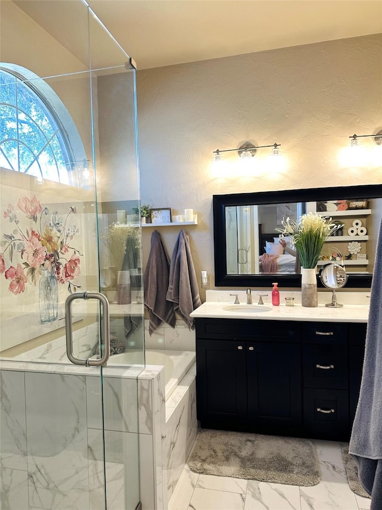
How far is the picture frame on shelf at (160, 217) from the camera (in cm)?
308.0
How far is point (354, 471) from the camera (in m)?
2.045
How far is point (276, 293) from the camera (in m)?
2.791
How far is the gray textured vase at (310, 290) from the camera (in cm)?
266.0
